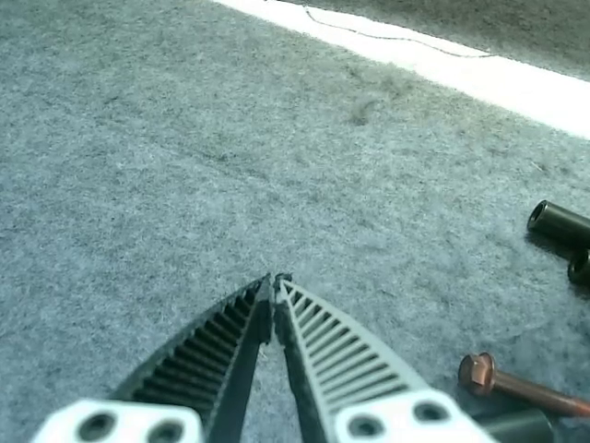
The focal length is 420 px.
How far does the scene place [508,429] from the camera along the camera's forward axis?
17.2 cm

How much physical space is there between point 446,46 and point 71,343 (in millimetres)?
319

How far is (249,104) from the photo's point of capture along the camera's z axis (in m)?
0.280

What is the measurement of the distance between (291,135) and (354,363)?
0.645 feet

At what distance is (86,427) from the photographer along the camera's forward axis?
7.0 centimetres

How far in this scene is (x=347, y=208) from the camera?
0.789 ft

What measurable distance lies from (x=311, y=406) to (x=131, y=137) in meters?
0.222

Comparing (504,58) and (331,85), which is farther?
(504,58)

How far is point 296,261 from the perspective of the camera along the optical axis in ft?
0.727

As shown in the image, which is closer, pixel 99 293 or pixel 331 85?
pixel 99 293

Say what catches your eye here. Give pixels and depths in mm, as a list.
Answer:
- loose sleeve (558, 222): 225 mm

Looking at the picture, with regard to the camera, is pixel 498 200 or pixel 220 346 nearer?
pixel 220 346

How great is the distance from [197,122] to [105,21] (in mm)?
130

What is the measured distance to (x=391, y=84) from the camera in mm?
296

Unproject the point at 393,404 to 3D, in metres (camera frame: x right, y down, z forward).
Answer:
(0.018, 0.033, 0.076)

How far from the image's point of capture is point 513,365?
199 mm

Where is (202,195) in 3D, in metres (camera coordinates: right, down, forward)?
(-0.054, -0.015, 0.241)

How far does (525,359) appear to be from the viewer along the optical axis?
201mm
